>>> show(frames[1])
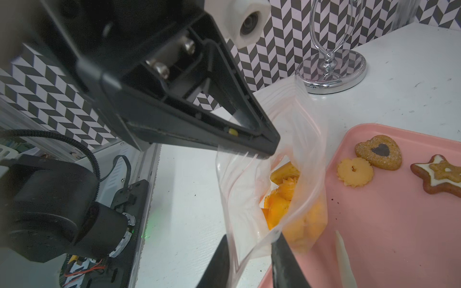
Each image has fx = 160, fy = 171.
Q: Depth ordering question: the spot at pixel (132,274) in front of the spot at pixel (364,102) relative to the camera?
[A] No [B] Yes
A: B
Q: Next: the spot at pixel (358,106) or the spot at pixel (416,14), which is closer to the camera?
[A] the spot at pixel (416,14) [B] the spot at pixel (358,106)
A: B
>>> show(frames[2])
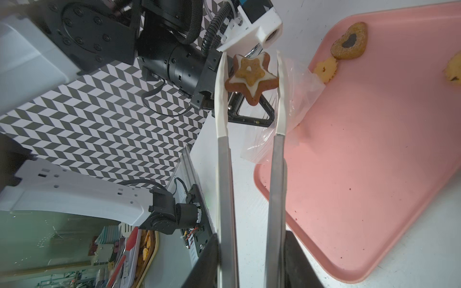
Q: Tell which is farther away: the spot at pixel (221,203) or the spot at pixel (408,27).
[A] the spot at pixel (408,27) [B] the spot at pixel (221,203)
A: A
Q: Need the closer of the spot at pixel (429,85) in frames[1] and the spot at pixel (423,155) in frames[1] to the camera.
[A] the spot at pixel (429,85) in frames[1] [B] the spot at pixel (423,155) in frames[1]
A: B
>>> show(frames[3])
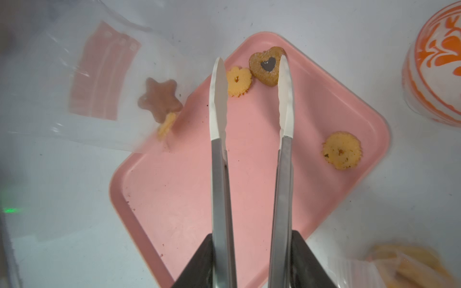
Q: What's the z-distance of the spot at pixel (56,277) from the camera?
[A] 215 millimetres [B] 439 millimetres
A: A
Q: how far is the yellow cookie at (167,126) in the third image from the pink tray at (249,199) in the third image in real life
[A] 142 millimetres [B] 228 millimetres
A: A
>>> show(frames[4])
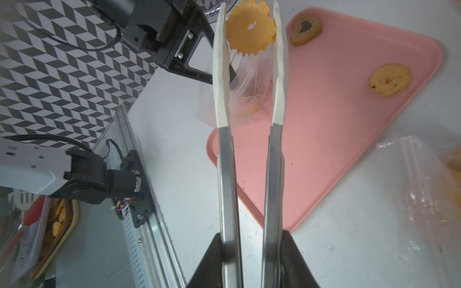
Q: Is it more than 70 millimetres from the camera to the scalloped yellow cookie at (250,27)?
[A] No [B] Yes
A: B
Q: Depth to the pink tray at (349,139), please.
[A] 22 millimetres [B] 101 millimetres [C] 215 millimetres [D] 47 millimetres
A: C
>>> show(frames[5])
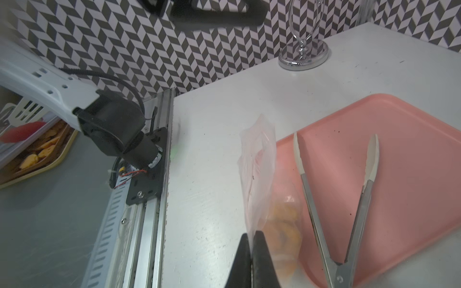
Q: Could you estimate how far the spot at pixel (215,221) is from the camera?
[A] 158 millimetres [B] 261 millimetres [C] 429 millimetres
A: B
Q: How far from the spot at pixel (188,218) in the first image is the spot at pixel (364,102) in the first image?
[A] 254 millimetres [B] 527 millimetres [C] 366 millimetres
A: C
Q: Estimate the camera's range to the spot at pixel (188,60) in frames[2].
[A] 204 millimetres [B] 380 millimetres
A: A
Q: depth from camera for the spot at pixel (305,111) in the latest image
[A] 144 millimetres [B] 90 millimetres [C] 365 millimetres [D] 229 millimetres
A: C
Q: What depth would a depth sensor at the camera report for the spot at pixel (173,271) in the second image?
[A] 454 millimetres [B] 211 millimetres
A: A
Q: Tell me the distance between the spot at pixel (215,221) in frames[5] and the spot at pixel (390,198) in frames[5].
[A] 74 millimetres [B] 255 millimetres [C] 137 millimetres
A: B
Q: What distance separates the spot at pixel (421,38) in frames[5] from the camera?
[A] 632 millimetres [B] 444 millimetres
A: B
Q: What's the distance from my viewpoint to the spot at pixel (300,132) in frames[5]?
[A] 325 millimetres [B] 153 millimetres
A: A
